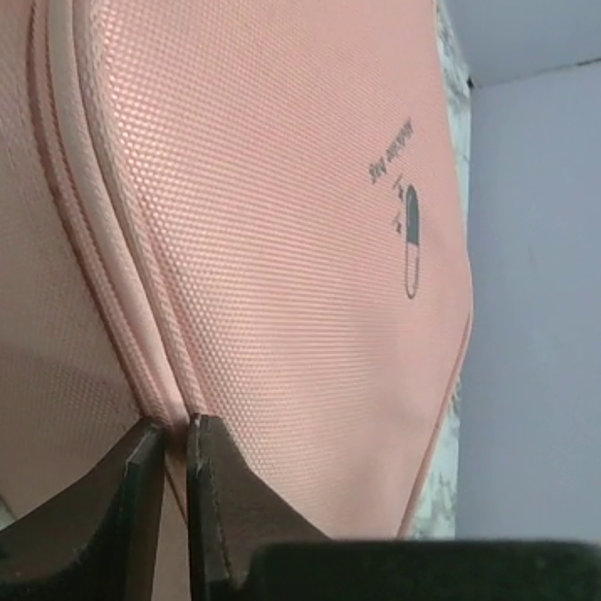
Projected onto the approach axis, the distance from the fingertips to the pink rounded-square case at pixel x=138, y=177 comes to 20 mm.
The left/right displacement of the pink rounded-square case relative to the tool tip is 5 mm to the left.
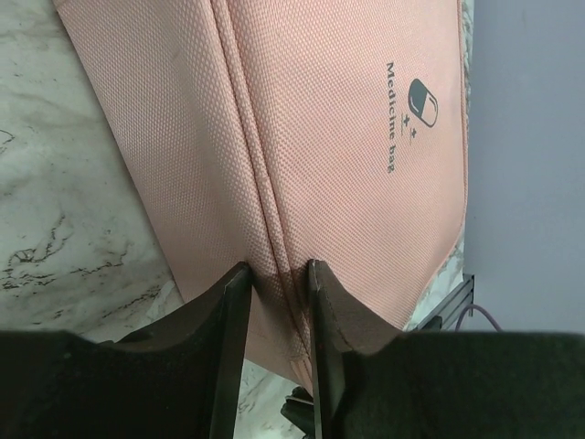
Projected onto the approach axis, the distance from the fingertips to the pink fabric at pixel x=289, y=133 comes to 26 mm.
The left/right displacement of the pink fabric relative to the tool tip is 5 mm to the right.
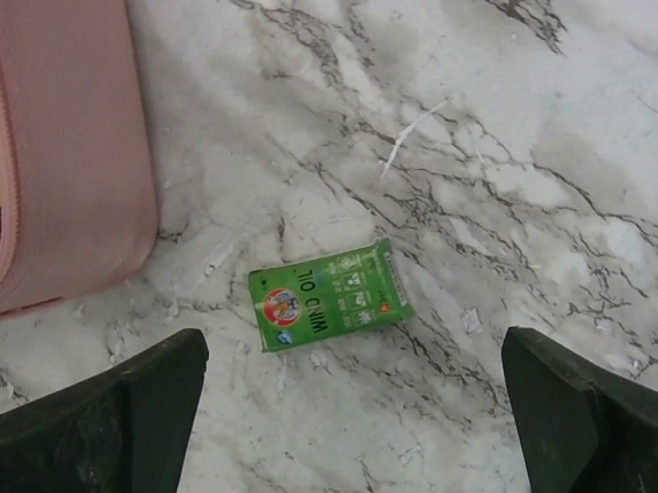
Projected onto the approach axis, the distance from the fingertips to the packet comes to 42 mm.
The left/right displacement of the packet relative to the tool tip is 8 mm to the left.
